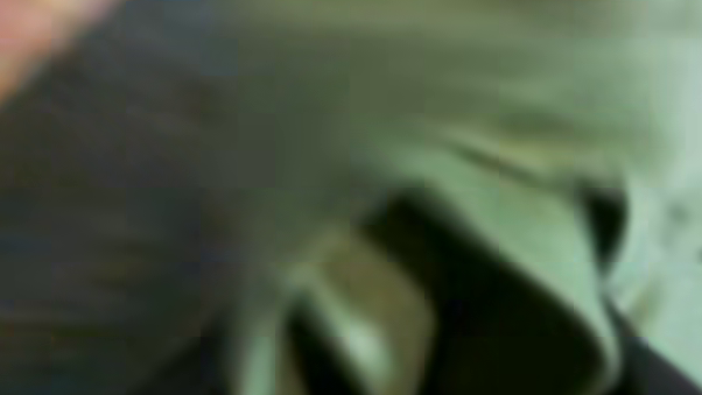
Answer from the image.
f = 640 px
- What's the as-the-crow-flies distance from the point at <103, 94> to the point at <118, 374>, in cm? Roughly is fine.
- 4 centimetres
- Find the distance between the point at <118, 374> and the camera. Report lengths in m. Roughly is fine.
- 0.10 metres
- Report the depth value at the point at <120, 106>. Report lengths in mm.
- 94 millimetres
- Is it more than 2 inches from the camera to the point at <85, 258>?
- yep
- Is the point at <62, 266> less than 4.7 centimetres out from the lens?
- nope
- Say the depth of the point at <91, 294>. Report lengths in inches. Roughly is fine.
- 4 inches
